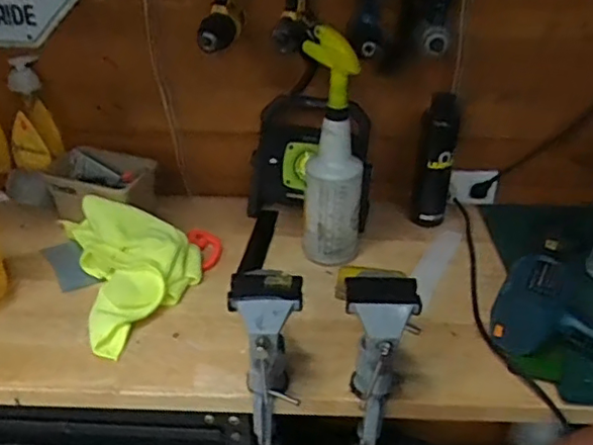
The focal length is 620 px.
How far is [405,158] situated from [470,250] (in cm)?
17.8

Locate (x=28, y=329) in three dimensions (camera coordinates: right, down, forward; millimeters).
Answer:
(-356, 142, 827)

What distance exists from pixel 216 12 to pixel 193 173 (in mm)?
349

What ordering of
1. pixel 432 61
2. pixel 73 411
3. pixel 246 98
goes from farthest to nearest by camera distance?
pixel 246 98, pixel 432 61, pixel 73 411

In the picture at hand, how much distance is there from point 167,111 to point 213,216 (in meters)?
0.203

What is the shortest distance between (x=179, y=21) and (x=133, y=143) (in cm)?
29.3

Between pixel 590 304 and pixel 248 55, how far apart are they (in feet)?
2.046

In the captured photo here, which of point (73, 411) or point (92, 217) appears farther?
point (92, 217)

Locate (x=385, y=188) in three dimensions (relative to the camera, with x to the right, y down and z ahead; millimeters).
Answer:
(150, -57, 1047)

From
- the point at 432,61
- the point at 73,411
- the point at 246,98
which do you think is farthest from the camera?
the point at 246,98

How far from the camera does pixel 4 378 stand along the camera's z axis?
744mm

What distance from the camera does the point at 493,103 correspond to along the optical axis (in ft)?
3.224

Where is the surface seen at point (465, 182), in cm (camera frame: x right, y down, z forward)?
(28.9, -6.8, 106.3)

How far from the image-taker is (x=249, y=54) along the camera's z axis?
1.005 meters

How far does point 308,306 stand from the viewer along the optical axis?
855 millimetres

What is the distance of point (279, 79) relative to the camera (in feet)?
3.128

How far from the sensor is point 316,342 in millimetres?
816

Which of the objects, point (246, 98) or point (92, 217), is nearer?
point (92, 217)

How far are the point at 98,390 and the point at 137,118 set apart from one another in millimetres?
529

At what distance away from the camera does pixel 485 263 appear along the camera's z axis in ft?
3.079

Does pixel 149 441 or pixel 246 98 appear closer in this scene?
pixel 149 441

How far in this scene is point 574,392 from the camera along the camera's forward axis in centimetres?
73.4

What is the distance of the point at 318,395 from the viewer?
28.96 inches
